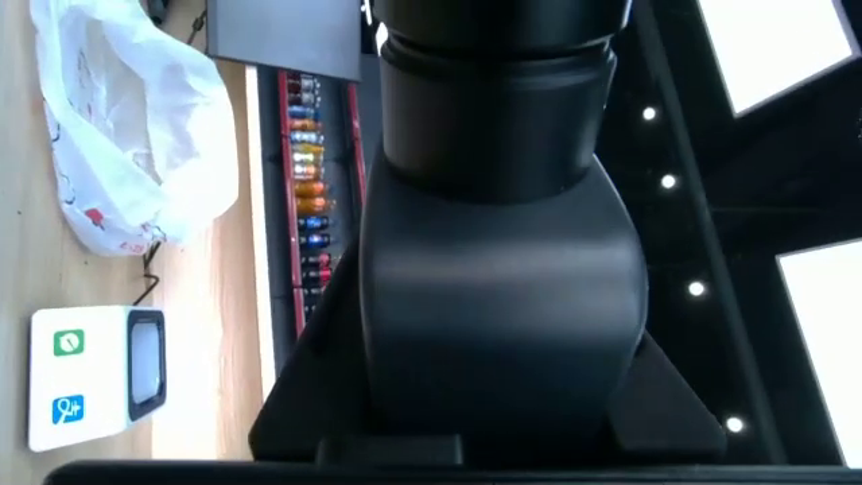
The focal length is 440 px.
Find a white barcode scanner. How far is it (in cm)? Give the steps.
Position in the image: (97, 344)
Edges: (97, 307), (97, 437)
Apparent span = 437 - 307 = 130 px
Real span ≈ 9.2 cm
Depth = focal length · real span / apparent span = 440 · 9.2 / 130 = 31.1 cm
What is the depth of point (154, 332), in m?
0.410
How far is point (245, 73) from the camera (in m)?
0.778
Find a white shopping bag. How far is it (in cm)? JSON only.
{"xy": [139, 113], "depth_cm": 58.9}
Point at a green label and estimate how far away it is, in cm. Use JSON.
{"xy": [68, 337], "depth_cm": 31.4}
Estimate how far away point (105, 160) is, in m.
0.384
